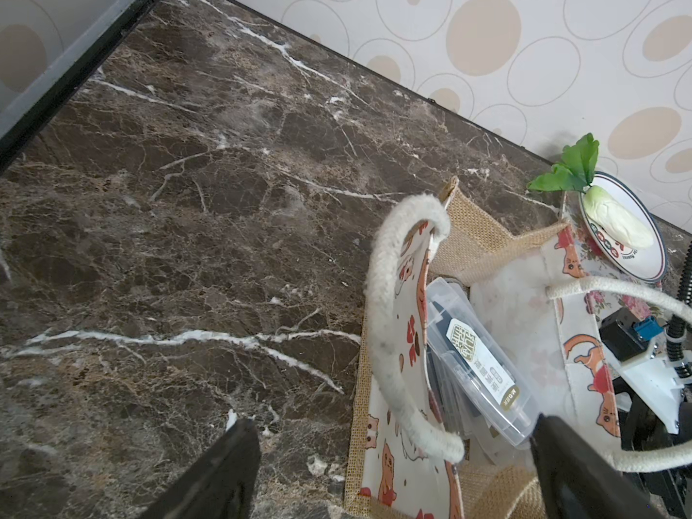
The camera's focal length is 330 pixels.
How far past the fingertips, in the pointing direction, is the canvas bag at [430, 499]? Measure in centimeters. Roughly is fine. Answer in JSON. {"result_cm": 4}
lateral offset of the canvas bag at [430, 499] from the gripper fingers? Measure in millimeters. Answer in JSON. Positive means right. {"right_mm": 19}
